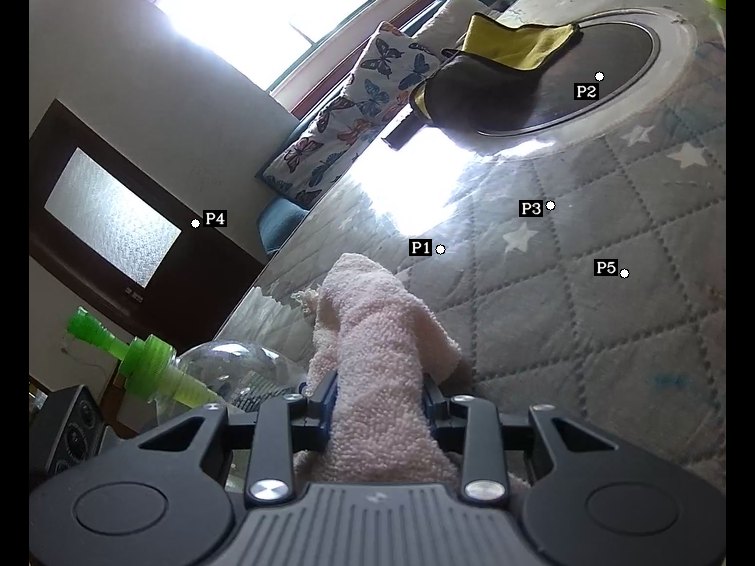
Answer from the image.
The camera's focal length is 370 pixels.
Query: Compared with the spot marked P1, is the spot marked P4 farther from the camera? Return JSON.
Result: {"value": true}
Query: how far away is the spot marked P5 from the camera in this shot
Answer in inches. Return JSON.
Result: {"value_in": 5.6}
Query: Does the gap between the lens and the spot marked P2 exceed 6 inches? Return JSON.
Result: {"value": true}
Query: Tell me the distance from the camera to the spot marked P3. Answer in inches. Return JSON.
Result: {"value_in": 8.0}
